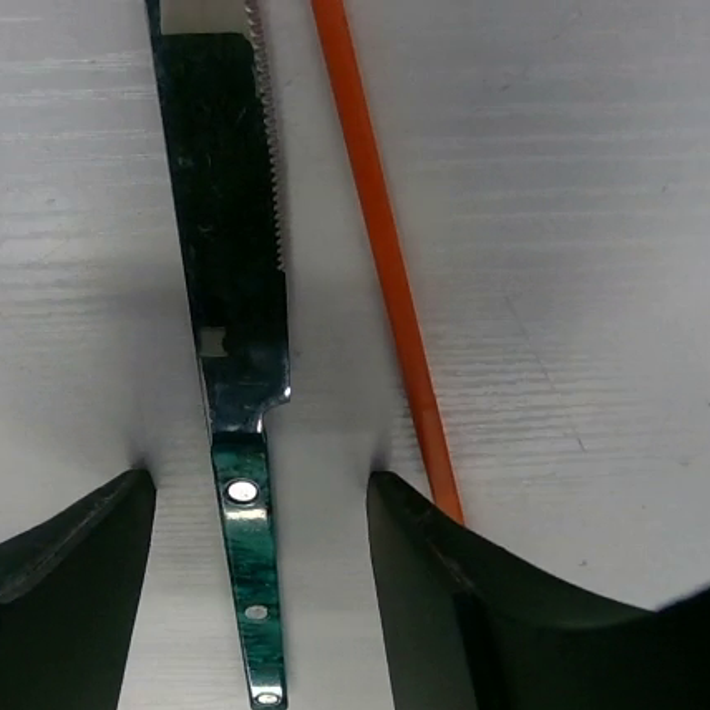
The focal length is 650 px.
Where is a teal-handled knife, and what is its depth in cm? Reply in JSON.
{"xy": [238, 332], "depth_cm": 11.9}
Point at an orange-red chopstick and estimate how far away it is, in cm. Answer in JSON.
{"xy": [389, 267], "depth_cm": 11.3}
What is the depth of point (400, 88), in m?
0.096
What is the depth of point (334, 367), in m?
0.128
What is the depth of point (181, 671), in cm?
20.0
